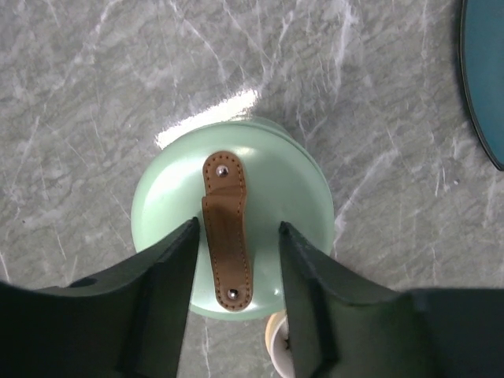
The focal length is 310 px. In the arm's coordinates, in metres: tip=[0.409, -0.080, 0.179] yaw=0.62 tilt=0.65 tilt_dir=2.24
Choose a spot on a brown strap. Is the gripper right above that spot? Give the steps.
Brown strap: pixel (227, 227)
Spot straight below the gripper: (238, 227)
Error right in the image ~ -0.005 m
Error up in the image ~ 0.003 m
Image right, in the arm's axes = (cos(yaw), sin(yaw)) = (cos(0.62), sin(0.62)) = (0.814, 0.581)
Image up, in the arm's axes = (-sin(yaw), cos(yaw)) = (-0.581, 0.814)
Move = error right * image right + error up * image up = -0.005 * (0.814, 0.581) + 0.003 * (-0.581, 0.814) = (-0.006, 0.000) m
Target = tip + move = (0.409, -0.080) + (-0.006, 0.000) = (0.403, -0.080) m
Length of the move = sqrt((-0.006)**2 + 0.000**2) = 0.006 m
Lined up (within 0.02 m)? 0.006 < 0.02, so yes
